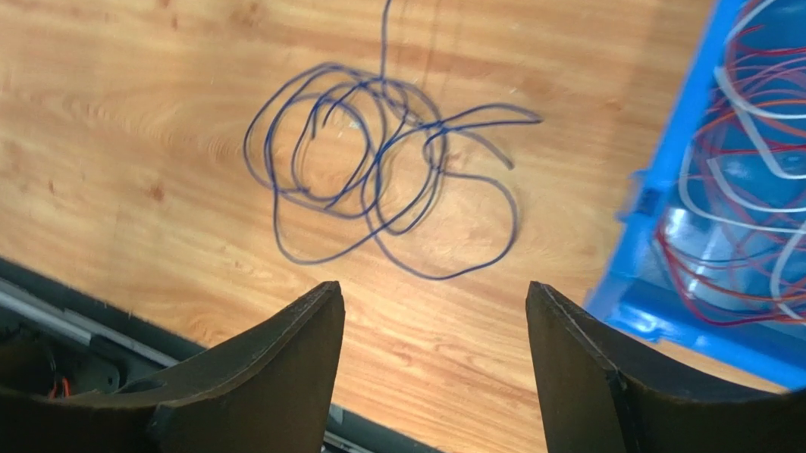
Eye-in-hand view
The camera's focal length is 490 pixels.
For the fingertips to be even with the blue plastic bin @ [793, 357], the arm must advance 27 mm.
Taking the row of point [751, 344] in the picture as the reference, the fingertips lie above it.
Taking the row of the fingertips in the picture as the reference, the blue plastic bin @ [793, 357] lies below it.
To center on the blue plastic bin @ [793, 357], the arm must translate right.
